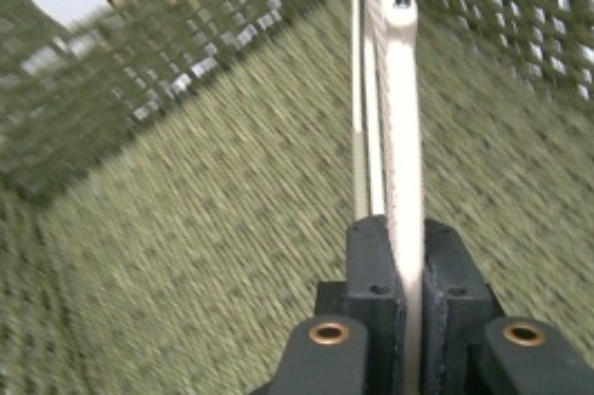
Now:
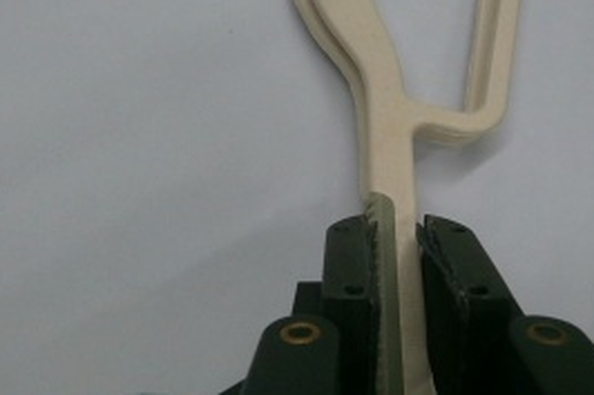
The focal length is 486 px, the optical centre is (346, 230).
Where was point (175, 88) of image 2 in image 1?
out of view
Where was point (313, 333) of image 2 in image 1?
on the gripper
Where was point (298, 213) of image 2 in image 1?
out of view
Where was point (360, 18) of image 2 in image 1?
out of view
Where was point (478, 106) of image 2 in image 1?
out of view
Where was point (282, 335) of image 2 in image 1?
on the gripper
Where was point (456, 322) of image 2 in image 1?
on the gripper
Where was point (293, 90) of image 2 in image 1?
out of view
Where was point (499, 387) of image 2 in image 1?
on the gripper
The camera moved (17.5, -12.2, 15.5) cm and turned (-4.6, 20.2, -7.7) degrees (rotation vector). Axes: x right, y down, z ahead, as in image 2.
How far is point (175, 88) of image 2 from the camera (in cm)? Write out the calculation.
Same point in image 1: out of view, so can't triangulate
Estimated depth ≈ 13.4 cm
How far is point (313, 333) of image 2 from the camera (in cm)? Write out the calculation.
Same point in image 1: it moves with the camera, so can't triangulate
Estimated depth ≈ 7.2 cm
